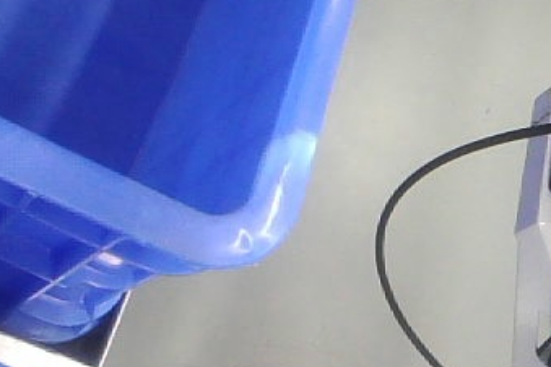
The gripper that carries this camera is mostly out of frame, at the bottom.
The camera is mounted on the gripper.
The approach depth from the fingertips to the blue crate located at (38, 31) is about 27.1cm.
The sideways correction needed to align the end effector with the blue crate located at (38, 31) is 9.6cm to the left.
